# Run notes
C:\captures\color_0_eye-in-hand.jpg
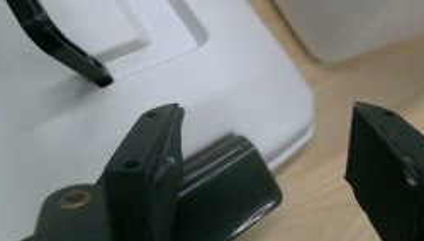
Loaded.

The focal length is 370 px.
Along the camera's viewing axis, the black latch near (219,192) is 0.149 m out.
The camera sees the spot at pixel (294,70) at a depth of 0.206 m.
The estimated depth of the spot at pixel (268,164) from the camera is 0.183 m.
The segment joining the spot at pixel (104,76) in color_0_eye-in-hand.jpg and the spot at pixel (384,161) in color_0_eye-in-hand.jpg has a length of 0.131 m.
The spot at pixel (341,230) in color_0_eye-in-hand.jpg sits 0.181 m from the camera.
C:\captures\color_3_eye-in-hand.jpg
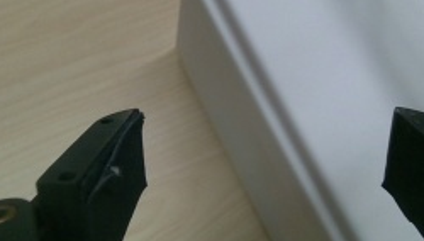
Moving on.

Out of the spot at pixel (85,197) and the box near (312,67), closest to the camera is the spot at pixel (85,197).
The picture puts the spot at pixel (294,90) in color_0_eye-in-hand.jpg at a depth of 0.201 m.
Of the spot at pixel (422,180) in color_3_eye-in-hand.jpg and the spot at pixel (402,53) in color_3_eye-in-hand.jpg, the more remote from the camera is the spot at pixel (402,53) in color_3_eye-in-hand.jpg.
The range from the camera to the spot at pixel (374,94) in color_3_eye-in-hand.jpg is 0.166 m.
